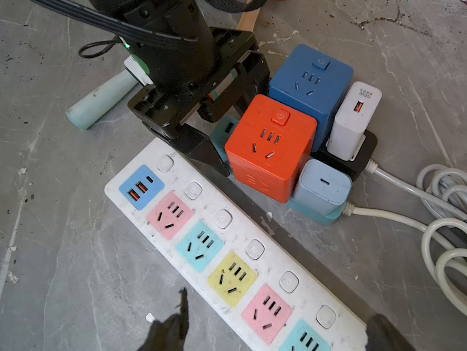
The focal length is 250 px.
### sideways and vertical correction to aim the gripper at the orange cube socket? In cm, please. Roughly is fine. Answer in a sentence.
The in-plane displacement between the gripper axis and the orange cube socket amounts to 0 cm left and 2 cm up.

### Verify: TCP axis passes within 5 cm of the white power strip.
No.

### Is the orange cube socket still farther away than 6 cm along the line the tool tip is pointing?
Yes.

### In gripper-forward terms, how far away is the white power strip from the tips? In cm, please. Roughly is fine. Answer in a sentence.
Ignoring sideways offset, the white power strip is ahead of the fingertips along the gripper's axis by 11 cm.

